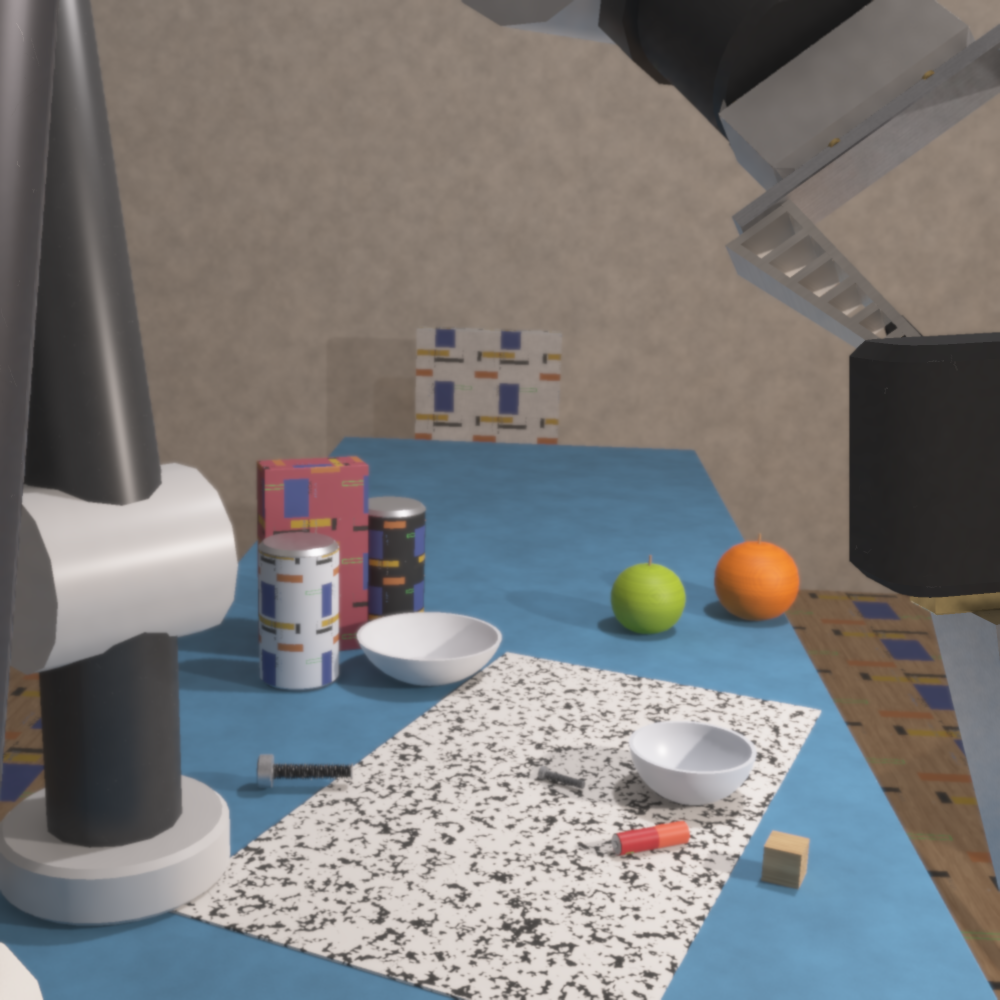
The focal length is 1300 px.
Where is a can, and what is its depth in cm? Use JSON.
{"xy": [395, 556], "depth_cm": 119.6}
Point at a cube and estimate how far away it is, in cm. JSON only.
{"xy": [785, 859], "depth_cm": 79.6}
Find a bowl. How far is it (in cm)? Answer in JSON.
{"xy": [429, 644], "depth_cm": 116.5}
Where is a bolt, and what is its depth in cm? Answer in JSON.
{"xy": [560, 778], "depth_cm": 92.0}
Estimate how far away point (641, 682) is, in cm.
112.2
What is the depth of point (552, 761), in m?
0.961
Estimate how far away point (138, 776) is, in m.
0.745
